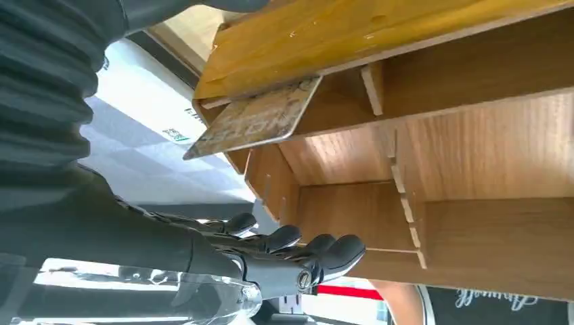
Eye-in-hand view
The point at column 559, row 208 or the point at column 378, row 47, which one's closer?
point at column 378, row 47
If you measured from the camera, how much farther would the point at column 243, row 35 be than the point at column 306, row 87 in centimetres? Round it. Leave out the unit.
5
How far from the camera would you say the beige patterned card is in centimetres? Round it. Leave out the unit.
12
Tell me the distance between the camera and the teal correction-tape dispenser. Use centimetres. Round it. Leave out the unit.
not found
